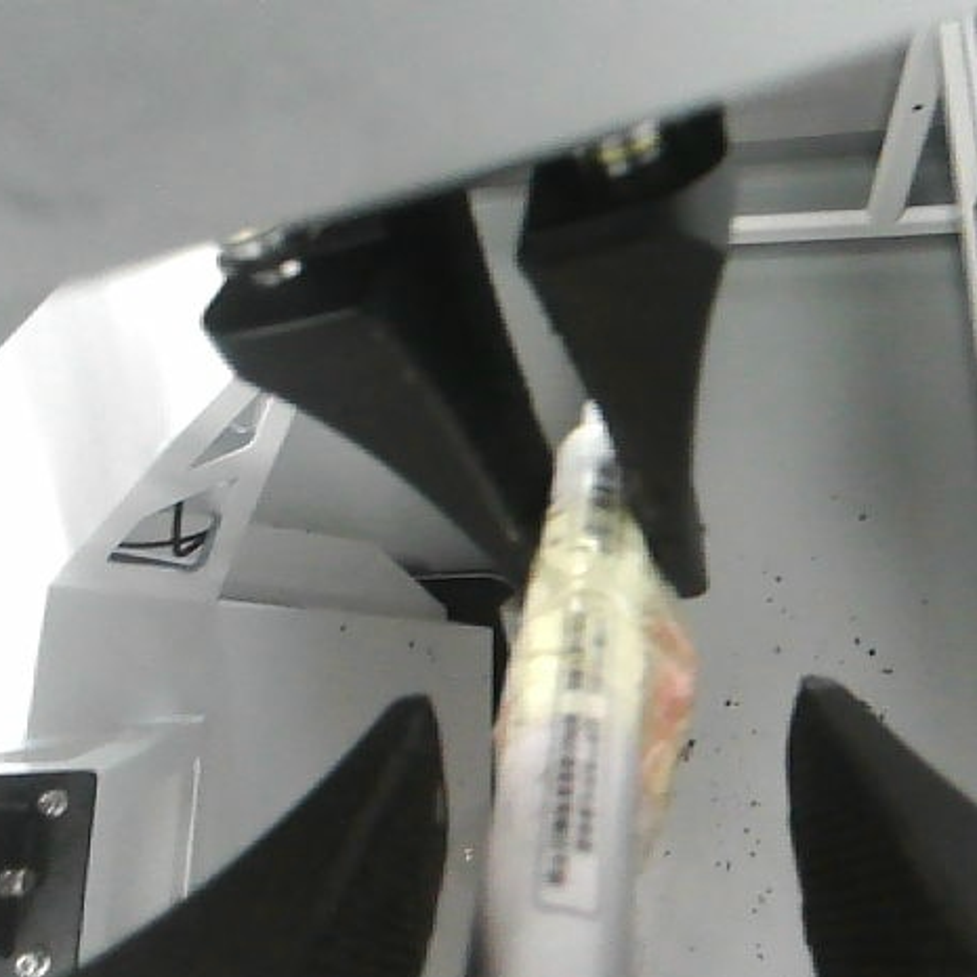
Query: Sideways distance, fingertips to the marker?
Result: left 0.5 centimeters
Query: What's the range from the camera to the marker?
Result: 10.5 centimeters
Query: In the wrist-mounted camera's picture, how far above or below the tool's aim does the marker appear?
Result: up 1.2 centimeters
